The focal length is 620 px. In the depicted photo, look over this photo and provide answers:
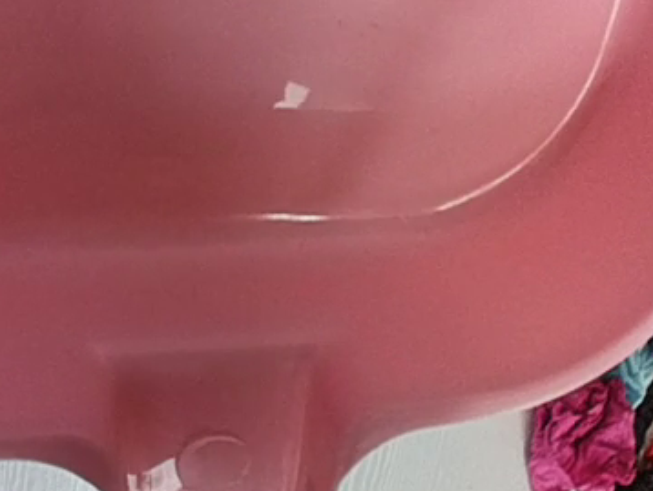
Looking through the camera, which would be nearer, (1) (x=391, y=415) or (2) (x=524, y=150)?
(1) (x=391, y=415)

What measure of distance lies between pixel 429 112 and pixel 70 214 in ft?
0.159

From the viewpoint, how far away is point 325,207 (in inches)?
3.26

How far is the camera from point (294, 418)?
0.069 meters

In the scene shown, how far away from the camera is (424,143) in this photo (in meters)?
0.082

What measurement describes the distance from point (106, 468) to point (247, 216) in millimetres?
36

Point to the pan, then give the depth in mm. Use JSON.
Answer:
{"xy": [216, 64], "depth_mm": 71}

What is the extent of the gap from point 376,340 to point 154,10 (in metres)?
0.046

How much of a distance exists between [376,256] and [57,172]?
42 mm

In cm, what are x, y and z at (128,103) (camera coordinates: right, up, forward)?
(-2.4, 1.7, 7.1)

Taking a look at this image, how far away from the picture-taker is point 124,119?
0.071 metres

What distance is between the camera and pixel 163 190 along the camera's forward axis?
0.076m

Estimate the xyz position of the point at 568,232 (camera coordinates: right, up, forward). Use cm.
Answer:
(3.2, 0.1, 7.9)

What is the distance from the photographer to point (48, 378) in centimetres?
6.2

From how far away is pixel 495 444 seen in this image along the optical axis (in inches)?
11.48

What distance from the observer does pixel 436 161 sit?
0.083 meters
